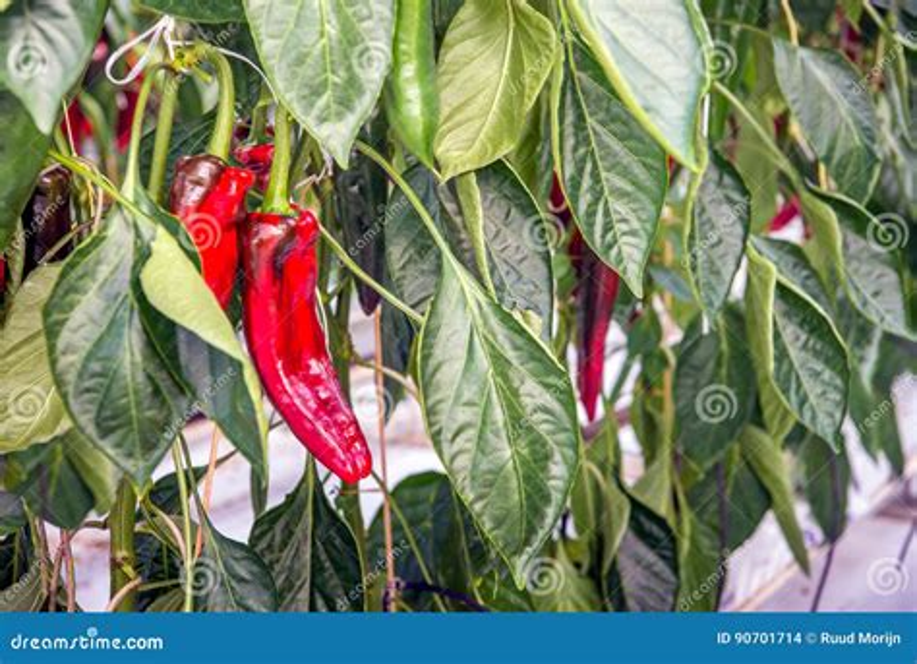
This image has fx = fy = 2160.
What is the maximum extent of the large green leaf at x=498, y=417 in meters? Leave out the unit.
0.17
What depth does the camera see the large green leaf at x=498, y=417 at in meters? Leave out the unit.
1.21
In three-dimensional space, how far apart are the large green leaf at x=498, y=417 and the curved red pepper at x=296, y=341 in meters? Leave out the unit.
0.16
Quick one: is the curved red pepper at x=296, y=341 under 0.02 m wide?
No
